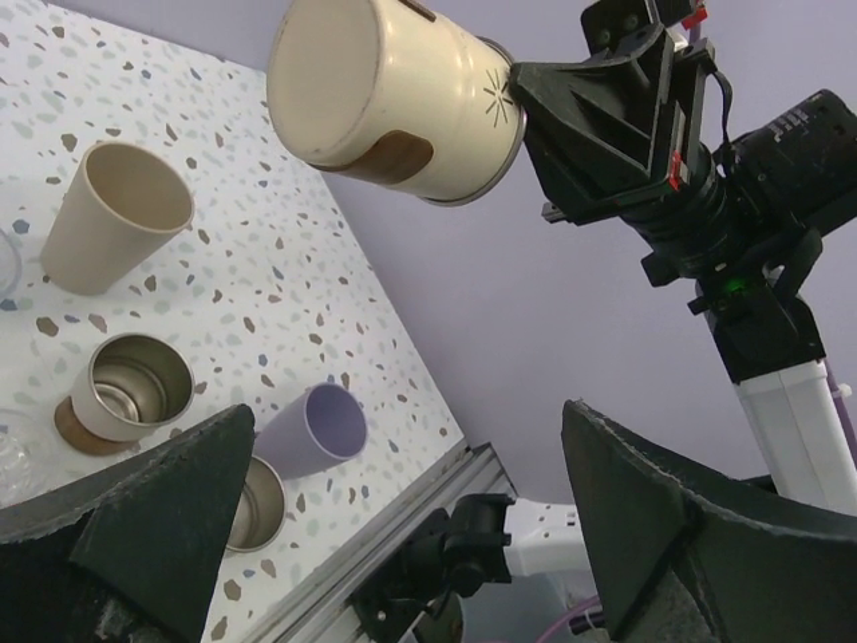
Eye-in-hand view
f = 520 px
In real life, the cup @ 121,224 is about 0.14 metres long.
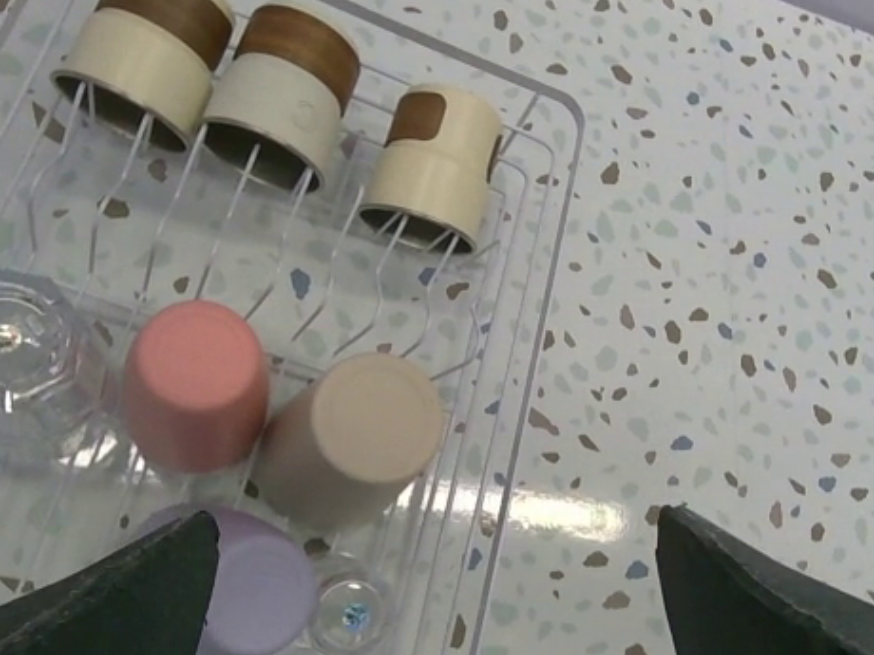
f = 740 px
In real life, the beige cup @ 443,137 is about 0.10 metres long.
